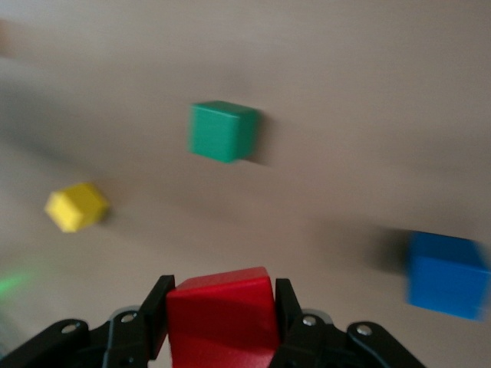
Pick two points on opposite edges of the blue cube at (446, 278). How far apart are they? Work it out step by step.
Real span ≈ 6.5 cm
Opposite edges: (441, 312), (454, 237)
Span in pixels = sqrt((454 - 441)^2 + (312 - 237)^2) = 76 px
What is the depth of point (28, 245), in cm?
59.7
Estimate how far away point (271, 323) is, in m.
0.135
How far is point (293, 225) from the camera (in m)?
0.327
